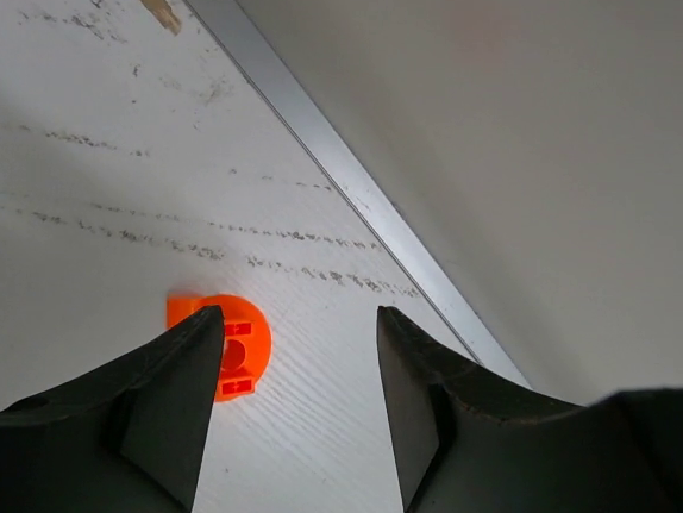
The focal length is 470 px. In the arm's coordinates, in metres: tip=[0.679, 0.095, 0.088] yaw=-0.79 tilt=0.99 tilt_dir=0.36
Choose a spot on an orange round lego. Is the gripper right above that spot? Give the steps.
Orange round lego: pixel (246, 329)
Spot straight below the gripper: (227, 300)
Offset right in the picture ≈ 0.006 m
Offset up in the picture ≈ -0.012 m
Picture right, in the arm's axes = (cos(yaw), sin(yaw)) = (cos(-0.79), sin(-0.79)) = (0.704, -0.710)
Picture up, in the arm's axes = (-sin(yaw), cos(yaw)) = (0.710, 0.704)
Move = offset right · picture right + offset up · picture up = 0.006 · (0.704, -0.710) + (-0.012) · (0.710, 0.704) = (-0.004, -0.013) m
Target = tip + move = (0.679, 0.095) + (-0.004, -0.013) = (0.675, 0.082) m
Length of the move = √((-0.004)² + (-0.013)²) = 0.014 m
Lined up (within 0.02 m)? 0.014 < 0.02, so yes
